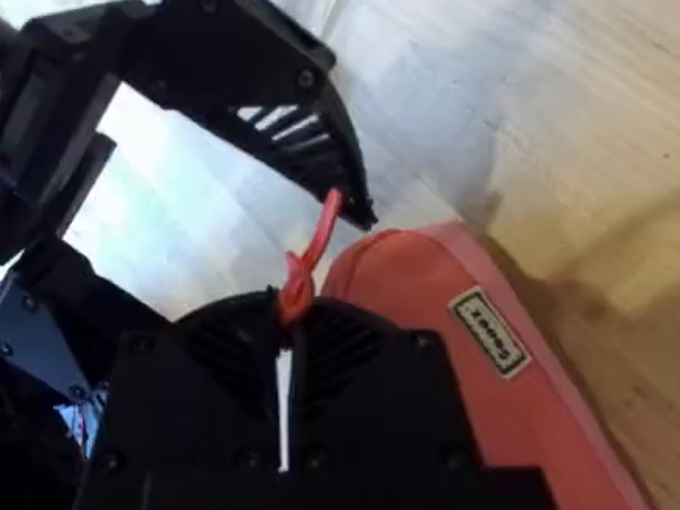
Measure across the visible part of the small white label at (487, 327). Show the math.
Actual size ≈ 3.8 cm
Endpoints: (461, 293), (520, 368)
Apparent size = √((520 − 461)² + (368 − 293)²) = 95 px
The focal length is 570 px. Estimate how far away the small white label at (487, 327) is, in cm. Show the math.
Distance from the camera = focal length × actual size / apparent size = 570 × 3.8 / 95 = 22.8 cm
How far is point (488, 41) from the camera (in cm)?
27.5
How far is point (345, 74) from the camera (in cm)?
32.1
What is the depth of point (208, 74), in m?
0.172
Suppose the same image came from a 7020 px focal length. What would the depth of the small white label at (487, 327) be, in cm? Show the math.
Distance from the camera = focal length × actual size / apparent size = 7020 × 3.8 / 95 = 280.8 cm
